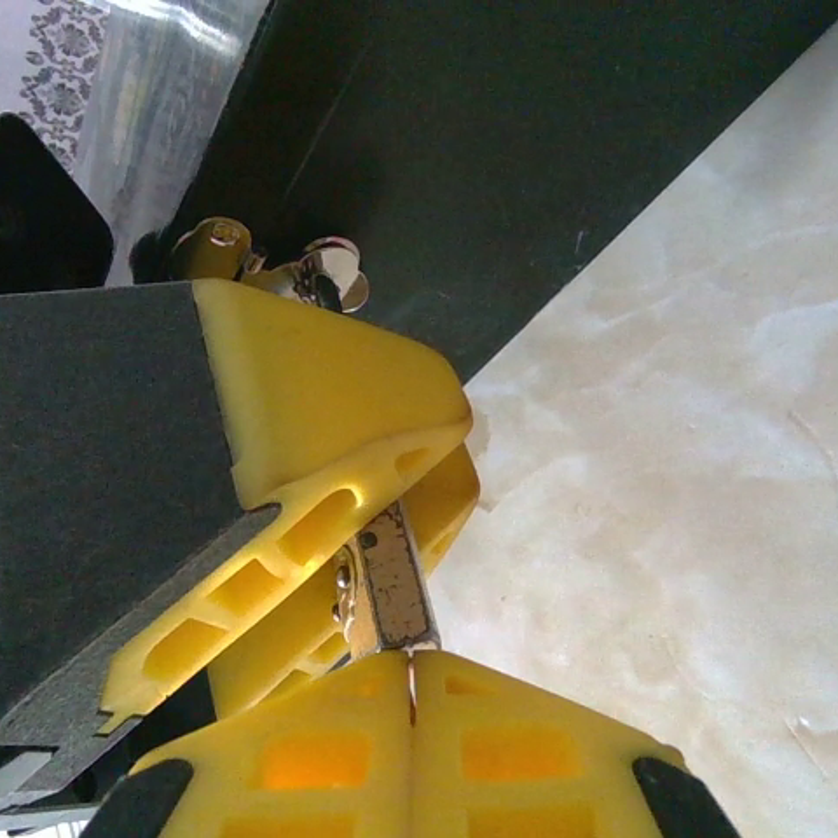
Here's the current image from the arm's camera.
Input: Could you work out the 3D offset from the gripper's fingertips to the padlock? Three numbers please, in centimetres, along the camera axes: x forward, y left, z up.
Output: (-0.2, 0.2, 1.2)
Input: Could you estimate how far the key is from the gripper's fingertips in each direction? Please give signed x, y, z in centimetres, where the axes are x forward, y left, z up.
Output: (-1.7, 0.0, 0.5)
